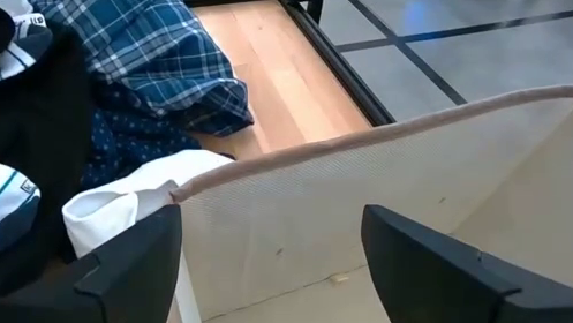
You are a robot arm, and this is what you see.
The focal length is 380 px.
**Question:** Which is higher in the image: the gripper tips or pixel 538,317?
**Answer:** the gripper tips

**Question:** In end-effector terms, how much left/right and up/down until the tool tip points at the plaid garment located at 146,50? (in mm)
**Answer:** left 108 millimetres and up 29 millimetres

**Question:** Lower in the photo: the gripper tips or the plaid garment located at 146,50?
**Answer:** the gripper tips

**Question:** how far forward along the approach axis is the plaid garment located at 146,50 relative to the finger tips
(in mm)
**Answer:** 319 millimetres

